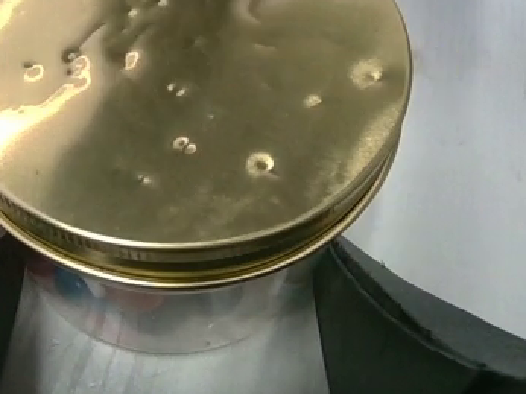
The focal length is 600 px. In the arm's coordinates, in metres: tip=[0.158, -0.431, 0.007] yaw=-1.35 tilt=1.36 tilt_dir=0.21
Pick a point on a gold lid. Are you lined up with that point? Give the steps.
Gold lid: pixel (174, 63)
Where the gripper would land, going straight down: (165, 244)
Gap right in the picture ≈ 0.002 m
Gap up in the picture ≈ 0.008 m
Picture right, in the arm's axes = (cos(yaw), sin(yaw)) = (cos(-1.35), sin(-1.35)) = (0.219, -0.976)
Picture up, in the arm's axes = (-sin(yaw), cos(yaw)) = (0.976, 0.219)
Move = gap right * picture right + gap up * picture up = 0.002 * (0.219, -0.976) + 0.008 * (0.976, 0.219) = (0.008, 0.000) m
Target = tip + move = (0.158, -0.431) + (0.008, 0.000) = (0.166, -0.431) m
Distance to move = sqrt(0.008^2 + 0.000^2) = 0.008 m
Lined up (within 0.02 m)? 0.008 < 0.02, so yes
